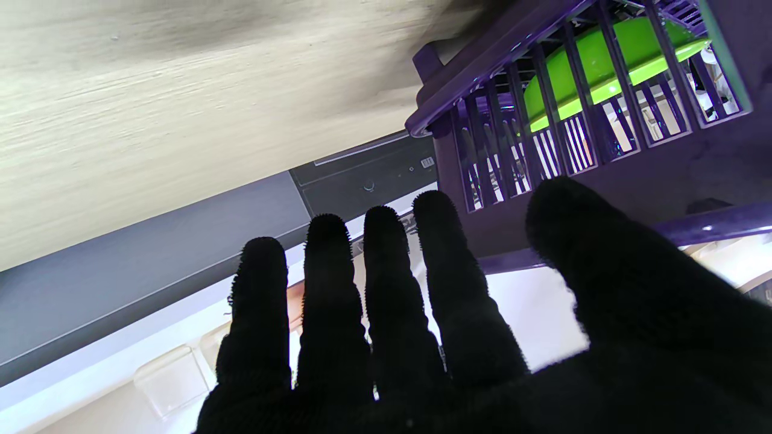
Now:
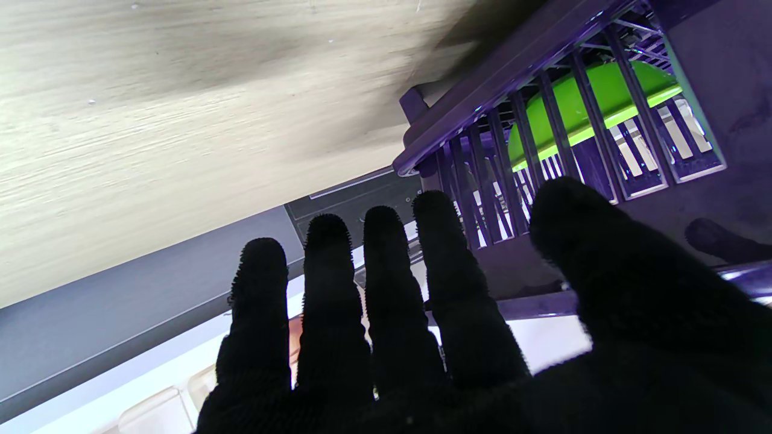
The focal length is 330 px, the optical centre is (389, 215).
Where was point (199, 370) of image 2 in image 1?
[211, 329]
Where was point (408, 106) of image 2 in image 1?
[422, 64]
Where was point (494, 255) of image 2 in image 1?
[507, 211]
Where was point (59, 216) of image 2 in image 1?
[74, 168]
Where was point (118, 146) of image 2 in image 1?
[136, 91]
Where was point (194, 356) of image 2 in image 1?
[205, 316]
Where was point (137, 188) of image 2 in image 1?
[151, 141]
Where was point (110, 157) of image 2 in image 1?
[127, 104]
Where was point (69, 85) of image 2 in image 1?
[93, 18]
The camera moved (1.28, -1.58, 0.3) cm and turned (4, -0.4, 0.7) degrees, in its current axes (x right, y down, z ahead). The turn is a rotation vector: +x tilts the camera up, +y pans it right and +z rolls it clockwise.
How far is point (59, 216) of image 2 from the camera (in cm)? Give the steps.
Same point in image 1: (74, 168)
Lens distortion: small
Without the rotation = (74, 168) rotated by (-4, 0.4, -0.7) degrees = (80, 195)
Shift in x = 80 − 59 = 21 px
Pixels from centre = 80 − 389 = -309 px
Depth = (focal length × move right − pixels from centre × move ahead) ÷ shift = (330 × 1.28 − (-309) × 0.3) ÷ 21 = (422.4 − (-92.7)) ÷ 21 = 515.1 ÷ 21 = 24.5 cm
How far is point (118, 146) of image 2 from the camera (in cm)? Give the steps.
Same point in image 1: (136, 91)
Lens distortion: small
Without the rotation = (136, 91) rotated by (-4, 0.4, -0.7) degrees = (144, 120)
Shift in x = 144 − 118 = 26 px
Pixels from centre = 144 − 389 = -245 px
Depth = (focal length × move right − pixels from centre × move ahead) ÷ shift = (330 × 1.28 − (-245) × 0.3) ÷ 26 = (422.4 − (-73.5)) ÷ 26 = 495.9 ÷ 26 = 19.1 cm
